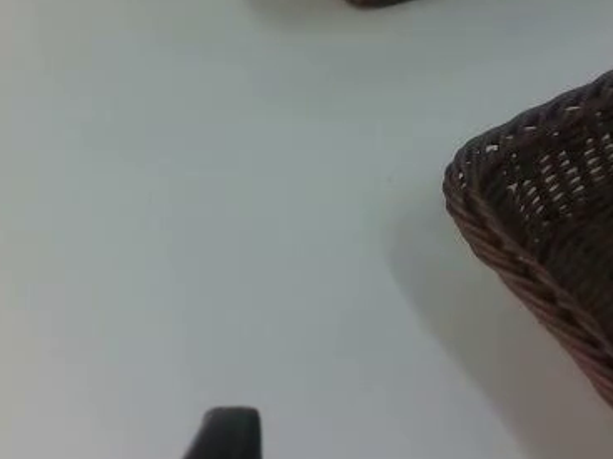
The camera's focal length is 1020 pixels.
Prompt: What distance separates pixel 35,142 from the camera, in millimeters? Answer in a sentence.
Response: The camera is separated from pixel 35,142 by 553 millimeters.

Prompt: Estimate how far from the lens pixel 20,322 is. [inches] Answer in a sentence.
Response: Pixel 20,322 sits 18.9 inches from the camera.

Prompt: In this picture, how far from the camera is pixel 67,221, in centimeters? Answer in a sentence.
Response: The range from the camera to pixel 67,221 is 51.8 centimeters.

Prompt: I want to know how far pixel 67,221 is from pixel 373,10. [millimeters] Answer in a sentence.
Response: As the crow flies, pixel 67,221 to pixel 373,10 is 223 millimeters.

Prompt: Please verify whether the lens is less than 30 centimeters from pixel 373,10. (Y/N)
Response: N.

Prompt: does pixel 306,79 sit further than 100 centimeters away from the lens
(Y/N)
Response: N.

